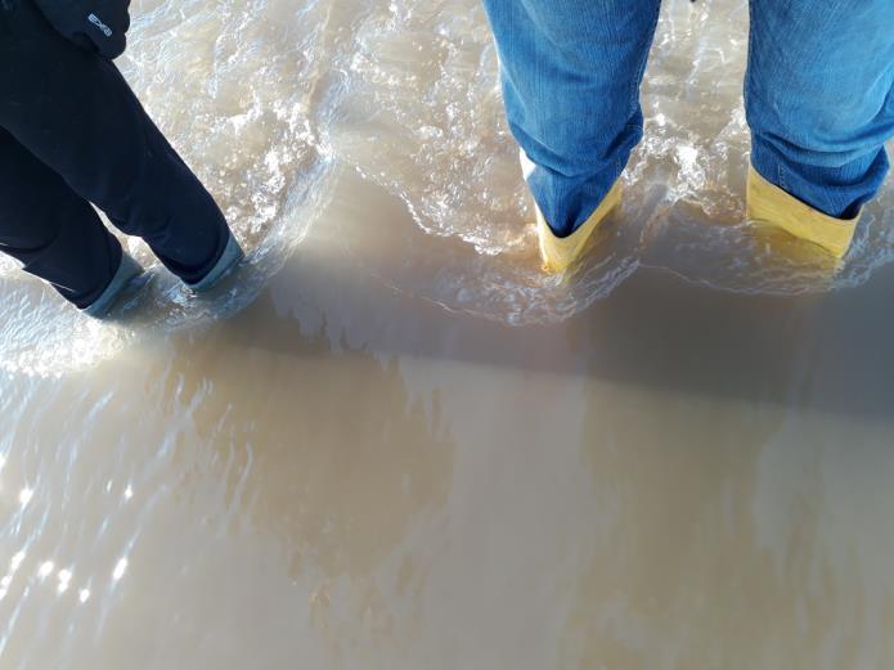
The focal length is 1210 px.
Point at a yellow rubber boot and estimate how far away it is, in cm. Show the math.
Position in the image: (798, 216)
Endpoints: (748, 190), (849, 243)
Span in the image = sqrt((849 - 748)**2 + (243 - 190)**2) = 114 px
True span ~ 14.0 cm
Depth = focal length * true span / span in the image = 1210 * 14.0 / 114 = 148.6 cm
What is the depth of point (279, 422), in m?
1.57
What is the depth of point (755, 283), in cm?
152.5
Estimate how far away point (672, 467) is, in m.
1.42
